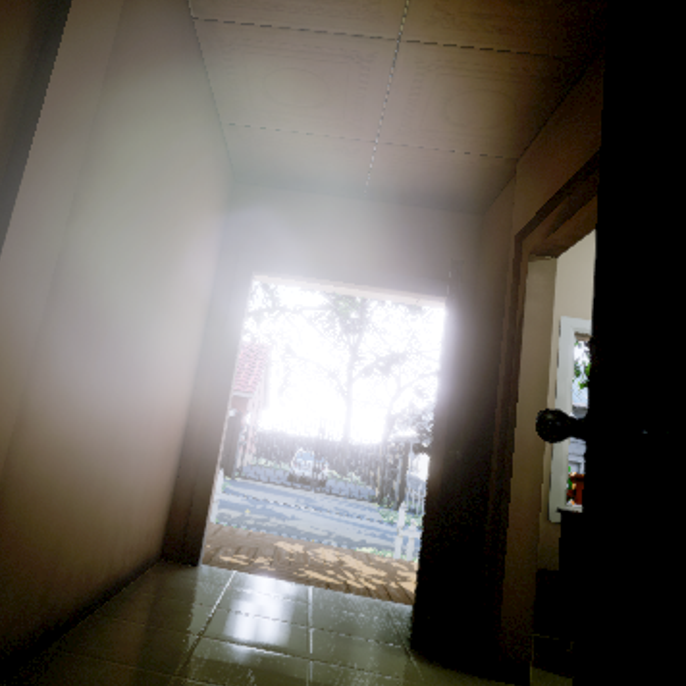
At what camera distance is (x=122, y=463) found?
2.91 m

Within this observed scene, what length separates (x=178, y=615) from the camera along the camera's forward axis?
121 inches

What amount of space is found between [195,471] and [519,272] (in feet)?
8.21

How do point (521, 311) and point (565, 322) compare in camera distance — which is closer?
point (521, 311)

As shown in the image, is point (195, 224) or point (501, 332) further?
point (501, 332)

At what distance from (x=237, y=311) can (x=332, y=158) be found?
129 centimetres

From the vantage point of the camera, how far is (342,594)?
428 cm

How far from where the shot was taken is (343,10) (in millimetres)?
2667

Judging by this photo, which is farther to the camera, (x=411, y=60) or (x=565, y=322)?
(x=565, y=322)

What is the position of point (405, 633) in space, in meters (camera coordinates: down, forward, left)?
(1.60, 3.65, -0.33)

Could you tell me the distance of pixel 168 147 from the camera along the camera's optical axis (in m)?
2.79

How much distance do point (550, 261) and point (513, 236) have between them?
12.5 inches

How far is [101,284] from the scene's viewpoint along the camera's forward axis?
2.23 m

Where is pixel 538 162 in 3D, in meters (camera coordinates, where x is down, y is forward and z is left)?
(-0.98, 3.43, -1.05)

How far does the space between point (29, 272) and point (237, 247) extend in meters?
3.07

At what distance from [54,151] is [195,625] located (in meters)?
2.33

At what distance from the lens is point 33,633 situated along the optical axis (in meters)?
2.17

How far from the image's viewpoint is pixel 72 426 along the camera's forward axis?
2.19 m

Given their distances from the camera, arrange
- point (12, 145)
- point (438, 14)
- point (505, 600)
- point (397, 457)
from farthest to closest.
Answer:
point (397, 457), point (505, 600), point (438, 14), point (12, 145)

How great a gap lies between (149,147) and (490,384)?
2.48 m

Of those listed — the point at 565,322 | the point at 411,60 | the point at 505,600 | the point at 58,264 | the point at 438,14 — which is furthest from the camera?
the point at 565,322

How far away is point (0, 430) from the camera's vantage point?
157 cm

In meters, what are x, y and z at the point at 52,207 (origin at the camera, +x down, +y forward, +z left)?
(-0.38, 1.64, 0.82)
